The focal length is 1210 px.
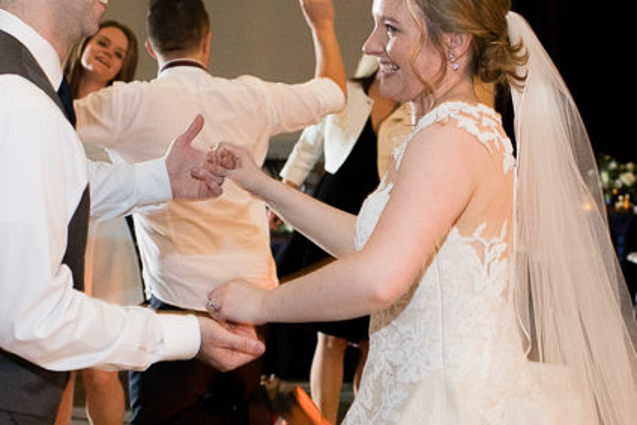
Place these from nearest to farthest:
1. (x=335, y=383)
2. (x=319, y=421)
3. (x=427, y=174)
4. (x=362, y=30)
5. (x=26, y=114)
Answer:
(x=26, y=114), (x=427, y=174), (x=319, y=421), (x=335, y=383), (x=362, y=30)

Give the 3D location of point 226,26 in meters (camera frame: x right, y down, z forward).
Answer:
(-0.91, -1.84, 12.01)

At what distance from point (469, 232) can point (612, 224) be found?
7.20 m

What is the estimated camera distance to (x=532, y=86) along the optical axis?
7.61 ft

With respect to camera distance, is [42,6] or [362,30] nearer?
[42,6]

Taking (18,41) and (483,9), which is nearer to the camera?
(18,41)

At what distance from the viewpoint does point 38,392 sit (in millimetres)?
1738

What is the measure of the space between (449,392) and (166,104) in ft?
4.94

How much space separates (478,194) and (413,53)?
0.29m

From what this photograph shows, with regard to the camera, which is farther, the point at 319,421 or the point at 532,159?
the point at 319,421

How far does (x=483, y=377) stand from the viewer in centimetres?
207

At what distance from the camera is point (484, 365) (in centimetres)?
208

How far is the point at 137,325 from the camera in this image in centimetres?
177

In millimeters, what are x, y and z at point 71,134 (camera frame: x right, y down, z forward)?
(-345, -109, 1714)

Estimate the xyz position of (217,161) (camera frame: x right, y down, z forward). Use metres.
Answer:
(-0.19, -0.10, 2.27)

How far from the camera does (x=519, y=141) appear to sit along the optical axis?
2.33 m

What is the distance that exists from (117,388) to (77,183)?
265 cm

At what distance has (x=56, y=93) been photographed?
1807 millimetres

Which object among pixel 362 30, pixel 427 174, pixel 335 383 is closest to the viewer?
pixel 427 174

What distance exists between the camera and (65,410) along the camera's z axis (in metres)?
4.16

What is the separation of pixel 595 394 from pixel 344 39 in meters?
9.85

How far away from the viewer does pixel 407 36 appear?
218 centimetres

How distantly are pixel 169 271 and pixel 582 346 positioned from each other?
57.2 inches
